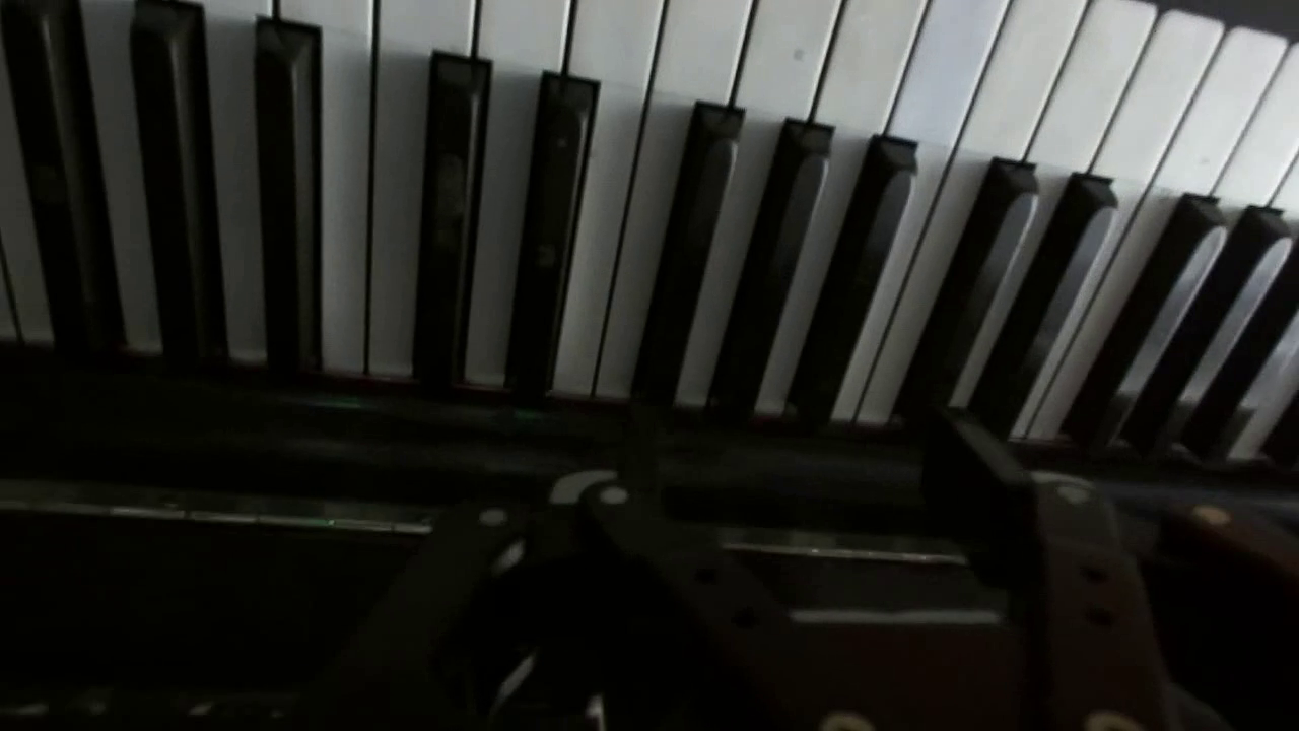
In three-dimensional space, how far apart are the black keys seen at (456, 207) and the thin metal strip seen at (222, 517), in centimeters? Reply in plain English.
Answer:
Straight-line distance, the black keys seen at (456, 207) to the thin metal strip seen at (222, 517): 10.0 cm.
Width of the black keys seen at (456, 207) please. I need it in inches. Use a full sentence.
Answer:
The span of the black keys seen at (456, 207) from edge to edge is 0.5 in.
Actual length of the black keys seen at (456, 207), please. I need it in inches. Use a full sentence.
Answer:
At full length, the black keys seen at (456, 207) measures close to 3.7 in.
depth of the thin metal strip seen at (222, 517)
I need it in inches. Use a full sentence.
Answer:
The thin metal strip seen at (222, 517) is at a depth of 7.5 in.
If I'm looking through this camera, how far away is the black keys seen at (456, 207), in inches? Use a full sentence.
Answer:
The camera sees the black keys seen at (456, 207) at a depth of 7.8 in.
